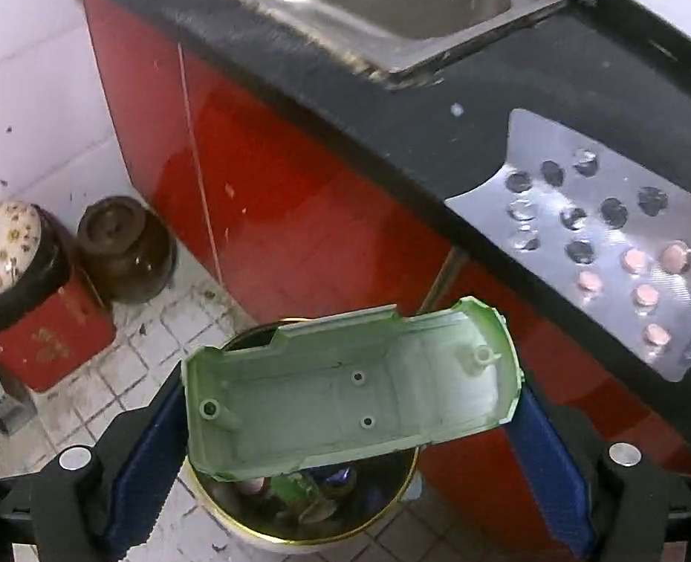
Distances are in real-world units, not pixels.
line length pixel 631,537 to pixel 30,205:
1.00 m
distance from camera to pixel 650,216:
0.13 m
deeper object, pixel 30,205 vs pixel 631,537:
pixel 30,205
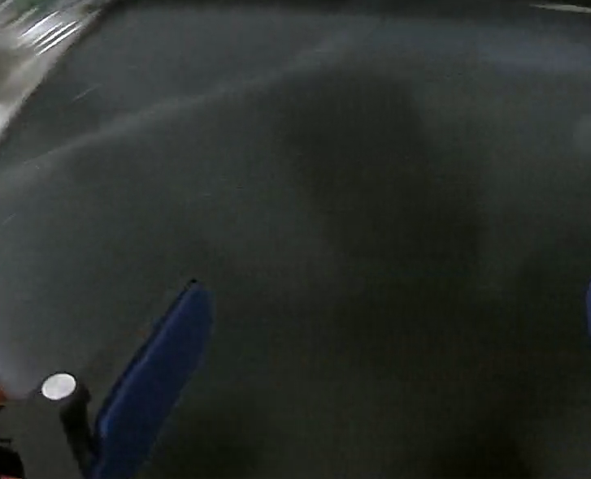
line length pixel 280,27 to pixel 29,19:
0.47 m
distance from camera to pixel 216,24:
0.52 m
deeper object, pixel 178,148 vs pixel 29,19:
pixel 29,19
